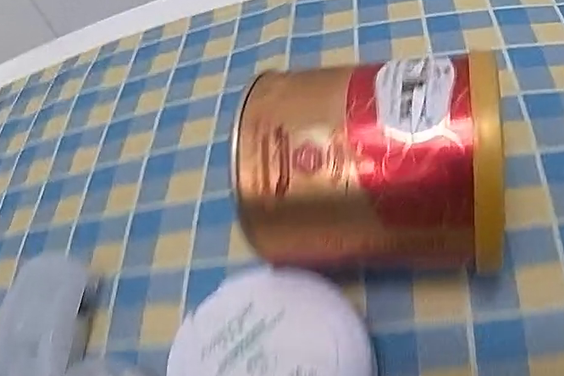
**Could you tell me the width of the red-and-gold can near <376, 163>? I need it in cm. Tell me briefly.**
Just about 6 centimeters.

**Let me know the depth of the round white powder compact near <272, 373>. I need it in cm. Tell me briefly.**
Estimated at 13 centimeters.

